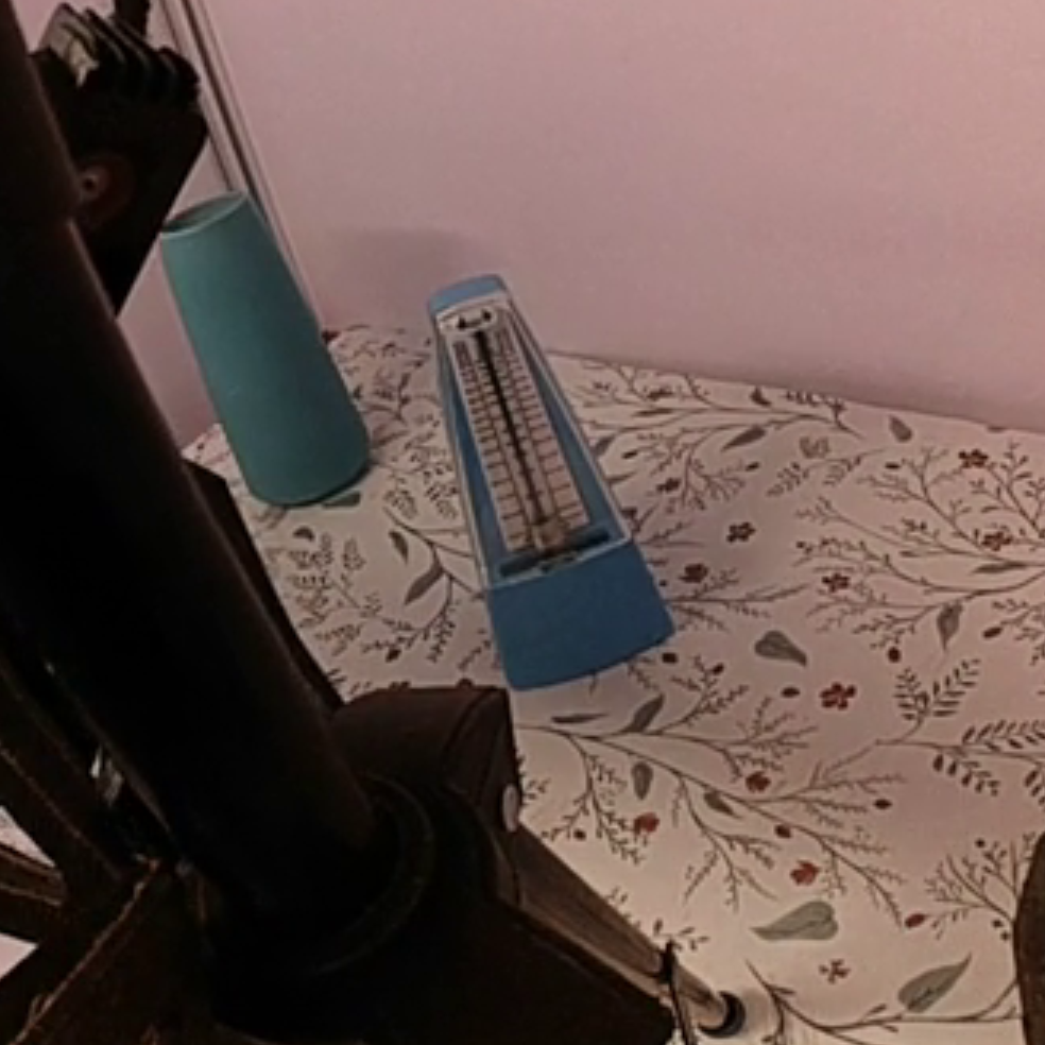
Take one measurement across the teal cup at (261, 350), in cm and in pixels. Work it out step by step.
True size ≈ 8.4 cm
Opposite edges: (206, 377), (315, 325)
Size in the image = √((315 - 206)² + (377 - 325)²) = 121 px
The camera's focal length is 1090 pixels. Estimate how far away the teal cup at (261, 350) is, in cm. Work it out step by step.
Depth = focal length × true size / size in the image = 1090 × 8.4 / 121 = 75.7 cm
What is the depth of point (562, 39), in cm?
69.9
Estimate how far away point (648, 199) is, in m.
0.730
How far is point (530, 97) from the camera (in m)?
0.741
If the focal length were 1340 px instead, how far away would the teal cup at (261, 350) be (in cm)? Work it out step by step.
Depth = focal length × true size / size in the image = 1340 × 8.4 / 121 = 93.0 cm
